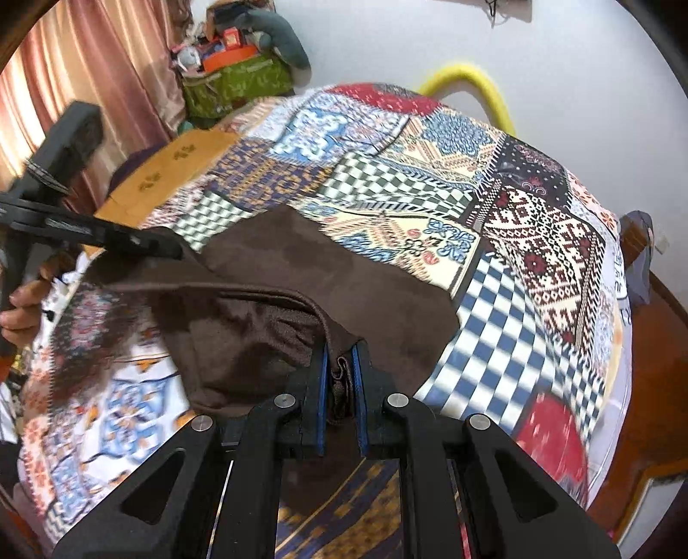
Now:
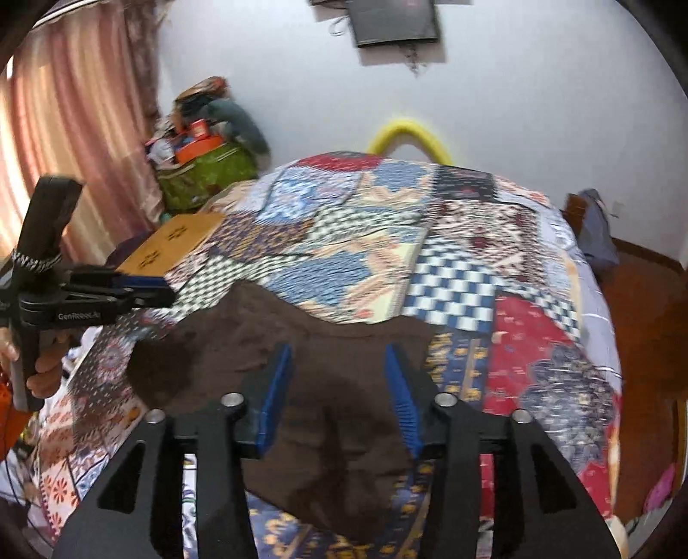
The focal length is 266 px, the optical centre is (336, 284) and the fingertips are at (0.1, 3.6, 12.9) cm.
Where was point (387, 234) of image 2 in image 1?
[426, 230]
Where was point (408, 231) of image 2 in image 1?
[455, 234]
